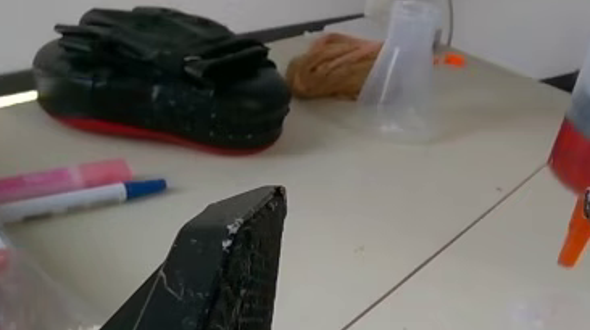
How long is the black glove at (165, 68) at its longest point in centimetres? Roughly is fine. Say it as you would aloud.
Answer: Twenty-two centimetres.
